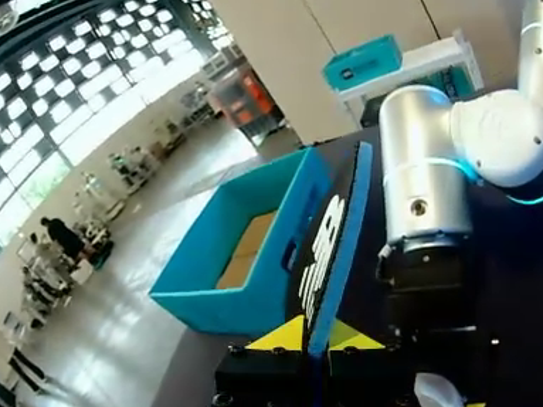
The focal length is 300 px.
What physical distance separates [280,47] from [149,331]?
109.21 inches

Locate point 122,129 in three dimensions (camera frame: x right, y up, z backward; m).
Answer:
(-3.953, 1.884, -7.021)

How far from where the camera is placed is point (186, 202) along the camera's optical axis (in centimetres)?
435.4

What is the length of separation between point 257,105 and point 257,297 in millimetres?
3903

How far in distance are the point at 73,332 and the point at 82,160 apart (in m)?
4.19

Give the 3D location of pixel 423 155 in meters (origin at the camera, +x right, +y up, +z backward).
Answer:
(0.152, 0.049, -0.272)

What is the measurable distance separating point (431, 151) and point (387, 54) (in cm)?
133.9

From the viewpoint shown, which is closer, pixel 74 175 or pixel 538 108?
pixel 538 108

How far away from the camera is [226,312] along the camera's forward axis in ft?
1.54

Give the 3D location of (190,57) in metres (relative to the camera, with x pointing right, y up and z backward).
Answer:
(-2.509, 4.248, -7.906)

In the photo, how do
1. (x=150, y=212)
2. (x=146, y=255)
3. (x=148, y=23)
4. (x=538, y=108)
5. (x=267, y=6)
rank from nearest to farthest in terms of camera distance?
(x=538, y=108)
(x=267, y=6)
(x=146, y=255)
(x=150, y=212)
(x=148, y=23)

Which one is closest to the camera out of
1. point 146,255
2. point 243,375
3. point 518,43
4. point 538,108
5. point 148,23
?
point 243,375

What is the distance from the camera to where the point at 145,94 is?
287.14 inches

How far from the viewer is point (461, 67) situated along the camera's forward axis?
1222 millimetres

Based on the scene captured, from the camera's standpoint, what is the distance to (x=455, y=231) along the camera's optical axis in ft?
0.79

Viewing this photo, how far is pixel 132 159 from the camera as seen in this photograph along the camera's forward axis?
23.727 feet

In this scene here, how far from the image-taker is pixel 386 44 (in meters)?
1.31

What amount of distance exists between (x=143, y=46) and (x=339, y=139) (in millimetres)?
8350

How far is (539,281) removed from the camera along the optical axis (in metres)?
0.25

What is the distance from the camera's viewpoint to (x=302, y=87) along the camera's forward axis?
2.39 meters

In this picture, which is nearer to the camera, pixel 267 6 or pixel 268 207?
pixel 268 207

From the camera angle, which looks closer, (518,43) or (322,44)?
(518,43)

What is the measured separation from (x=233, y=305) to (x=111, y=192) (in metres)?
7.56
